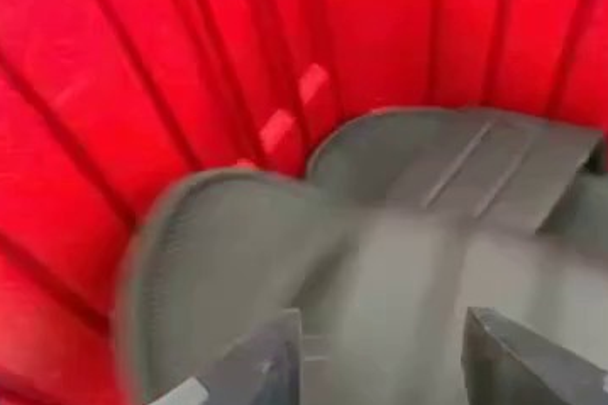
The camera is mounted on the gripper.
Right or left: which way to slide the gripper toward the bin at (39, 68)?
left
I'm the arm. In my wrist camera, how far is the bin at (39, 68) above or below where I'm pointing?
up: 1.9in
